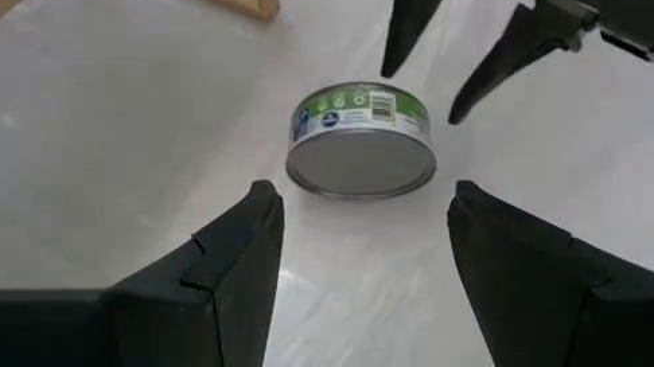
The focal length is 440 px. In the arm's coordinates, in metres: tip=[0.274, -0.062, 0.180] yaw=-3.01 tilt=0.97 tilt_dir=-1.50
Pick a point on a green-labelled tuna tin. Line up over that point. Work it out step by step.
Green-labelled tuna tin: at (361, 156)
Where the gripper would land: (314, 340)
Gap right in the picture ≈ 0.022 m
Gap up in the picture ≈ 0.087 m
Picture right, in the arm's axes = (cos(yaw), sin(yaw)) = (cos(-3.01), sin(-3.01)) = (-0.991, -0.131)
Picture up, in the arm's axes = (-sin(yaw), cos(yaw)) = (0.131, -0.991)
Move = gap right * picture right + gap up * picture up = 0.022 * (-0.991, -0.131) + 0.087 * (0.131, -0.991) = (-0.010, -0.089) m
Goal = tip + move = (0.274, -0.062) + (-0.010, -0.089) = (0.264, -0.151) m
Distance to move = sqrt((-0.010)^2 + (-0.089)^2) = 0.090 m
Lined up before moving (within 0.02 m)? 0.090 >= 0.02, so no
